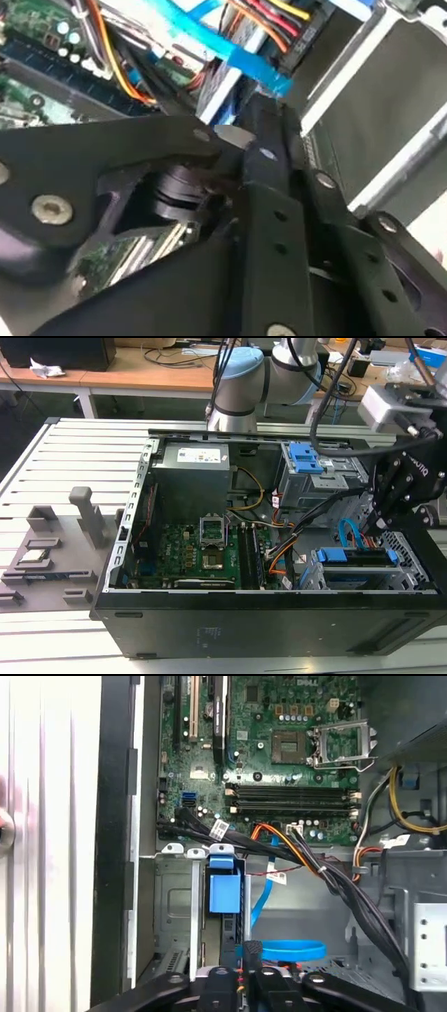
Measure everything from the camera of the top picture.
From the lens, the spot at pixel column 227, row 295 is about 7.6 cm away.
The z-distance from the camera to the spot at pixel column 10, row 18 is 32.0 cm.
The range from the camera to the spot at pixel column 276, row 74 is 18.2 cm.
